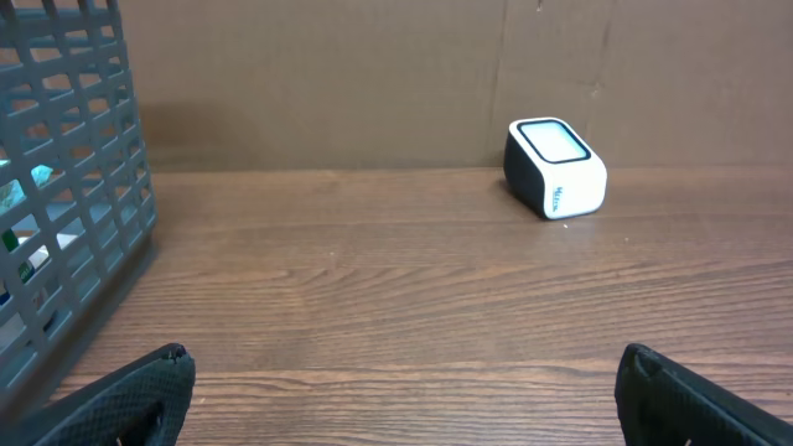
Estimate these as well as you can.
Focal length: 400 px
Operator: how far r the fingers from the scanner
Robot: approximately 432 mm
